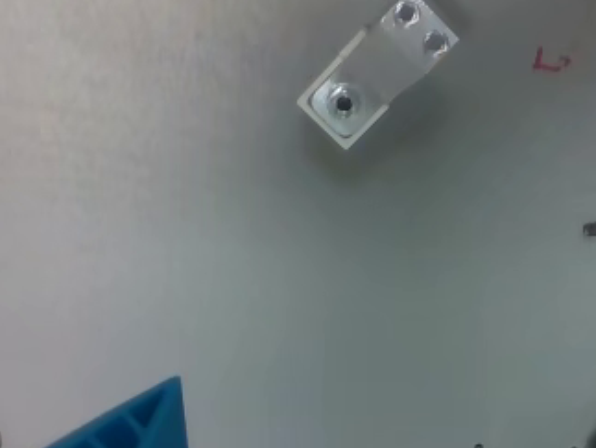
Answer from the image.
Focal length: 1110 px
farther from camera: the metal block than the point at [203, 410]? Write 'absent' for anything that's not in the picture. No.
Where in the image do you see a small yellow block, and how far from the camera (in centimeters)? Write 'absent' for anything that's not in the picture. absent
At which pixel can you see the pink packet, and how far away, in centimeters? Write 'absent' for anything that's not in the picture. absent
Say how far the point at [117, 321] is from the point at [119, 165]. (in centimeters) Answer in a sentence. That's roughly 5.9cm.
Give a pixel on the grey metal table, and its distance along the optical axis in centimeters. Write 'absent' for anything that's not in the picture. [358, 329], 40.5cm
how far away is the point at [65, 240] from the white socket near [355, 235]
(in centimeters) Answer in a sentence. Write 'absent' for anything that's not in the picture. absent
